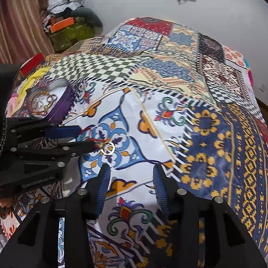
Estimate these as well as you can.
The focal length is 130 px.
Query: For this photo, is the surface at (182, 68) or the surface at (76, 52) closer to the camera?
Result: surface at (182, 68)
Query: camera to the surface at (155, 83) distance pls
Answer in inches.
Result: 8.1
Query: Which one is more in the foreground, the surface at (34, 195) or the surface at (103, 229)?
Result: surface at (103, 229)
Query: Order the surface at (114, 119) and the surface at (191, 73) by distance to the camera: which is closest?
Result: surface at (114, 119)
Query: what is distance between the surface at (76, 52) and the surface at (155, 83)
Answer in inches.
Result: 37.4
